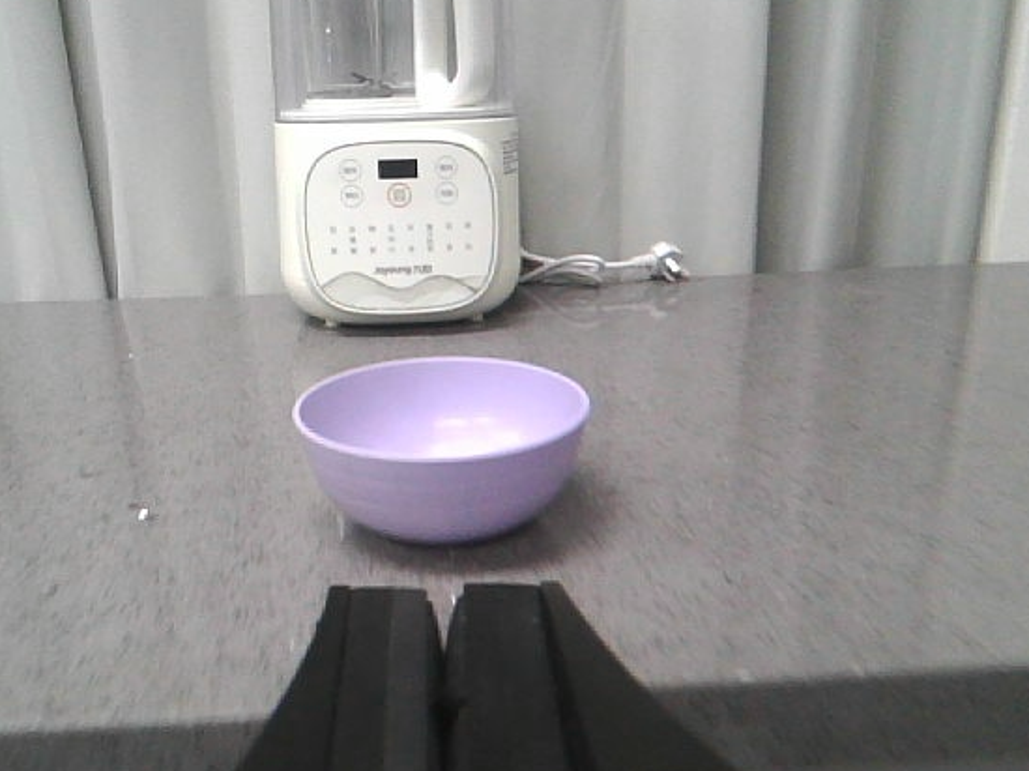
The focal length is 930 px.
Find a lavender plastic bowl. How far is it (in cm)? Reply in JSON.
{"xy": [474, 418], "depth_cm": 47.4}
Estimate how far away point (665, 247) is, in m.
0.902
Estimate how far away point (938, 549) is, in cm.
39.7
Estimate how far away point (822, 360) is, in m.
0.654
